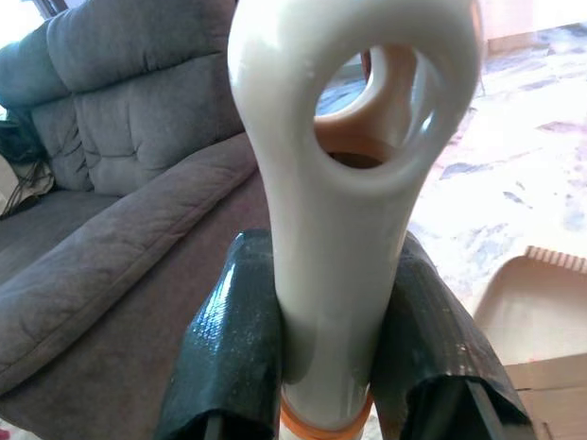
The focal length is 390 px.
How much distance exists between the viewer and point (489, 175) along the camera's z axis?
140.7 cm

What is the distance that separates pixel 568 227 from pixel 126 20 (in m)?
1.26

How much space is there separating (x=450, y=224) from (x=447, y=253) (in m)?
0.14

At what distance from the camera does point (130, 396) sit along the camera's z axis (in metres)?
0.68

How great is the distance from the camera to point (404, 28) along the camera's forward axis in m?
0.06

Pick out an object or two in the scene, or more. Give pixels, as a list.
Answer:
- cream looped handle [353, 183]

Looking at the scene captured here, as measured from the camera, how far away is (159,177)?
0.84 metres

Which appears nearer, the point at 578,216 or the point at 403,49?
the point at 403,49

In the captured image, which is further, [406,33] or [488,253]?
[488,253]

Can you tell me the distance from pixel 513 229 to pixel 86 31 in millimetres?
1288

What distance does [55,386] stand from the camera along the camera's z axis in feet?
1.92

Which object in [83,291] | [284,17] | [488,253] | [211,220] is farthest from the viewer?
[488,253]

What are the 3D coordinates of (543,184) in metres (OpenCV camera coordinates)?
(0.823, -0.117, 1.260)

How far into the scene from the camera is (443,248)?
1.17m

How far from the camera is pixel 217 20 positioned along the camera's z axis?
82.2 cm

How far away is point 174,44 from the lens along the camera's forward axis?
83.7 centimetres

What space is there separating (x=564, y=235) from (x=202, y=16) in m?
1.07

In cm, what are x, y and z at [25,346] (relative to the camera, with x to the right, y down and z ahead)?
(-38.3, 18.2, 55.2)
